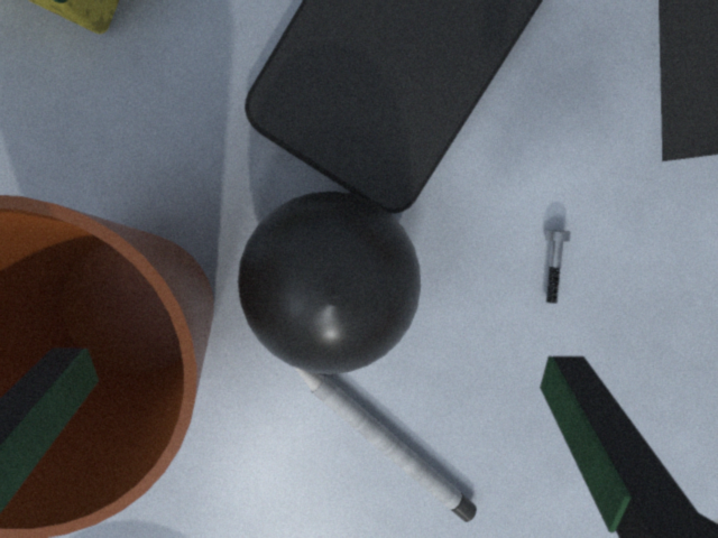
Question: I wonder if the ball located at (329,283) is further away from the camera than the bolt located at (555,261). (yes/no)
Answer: no

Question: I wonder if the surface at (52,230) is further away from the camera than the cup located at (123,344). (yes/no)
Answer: no

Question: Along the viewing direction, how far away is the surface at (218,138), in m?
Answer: approx. 0.174 metres

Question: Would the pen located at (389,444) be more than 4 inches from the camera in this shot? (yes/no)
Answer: yes

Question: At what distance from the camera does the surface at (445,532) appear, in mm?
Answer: approx. 207 millimetres

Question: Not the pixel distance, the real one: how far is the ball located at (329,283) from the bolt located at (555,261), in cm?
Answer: approx. 10.9 centimetres

